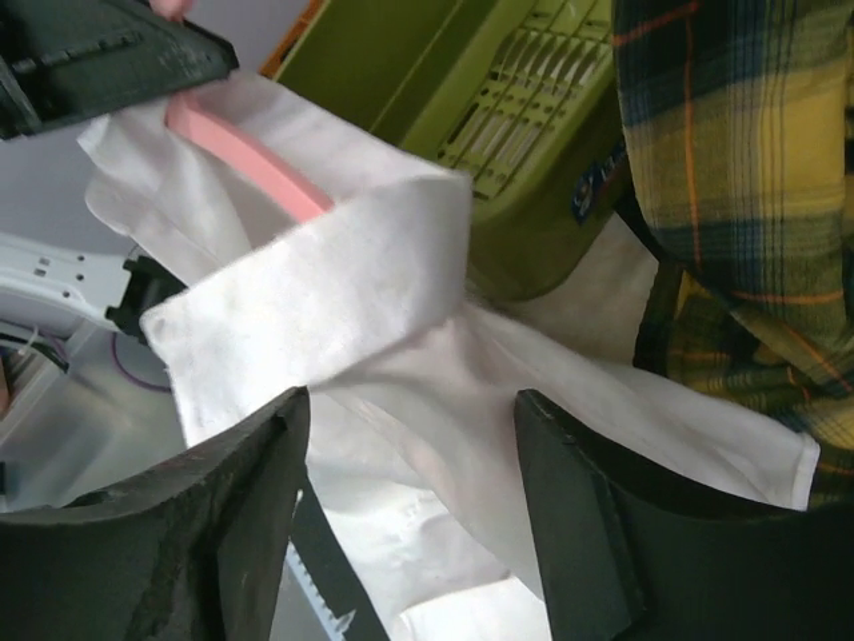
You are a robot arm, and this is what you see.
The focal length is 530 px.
the plaid shirt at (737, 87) left or right of hand	Right.
fingertips to the plaid shirt along approach axis	11 cm.
